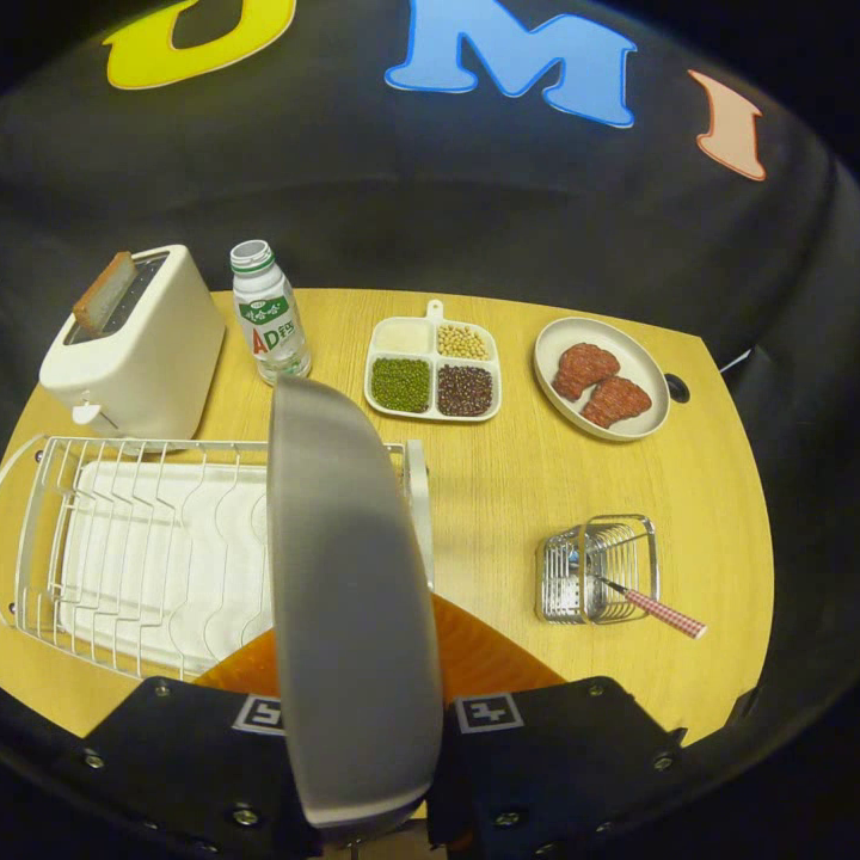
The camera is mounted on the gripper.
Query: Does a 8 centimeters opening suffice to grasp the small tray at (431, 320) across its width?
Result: no
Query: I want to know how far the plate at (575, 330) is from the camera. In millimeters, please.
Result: 506 millimeters
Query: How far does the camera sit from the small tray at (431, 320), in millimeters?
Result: 504 millimeters
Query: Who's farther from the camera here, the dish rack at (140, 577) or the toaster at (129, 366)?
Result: the dish rack
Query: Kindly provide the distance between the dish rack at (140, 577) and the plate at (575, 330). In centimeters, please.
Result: 65.4 centimeters
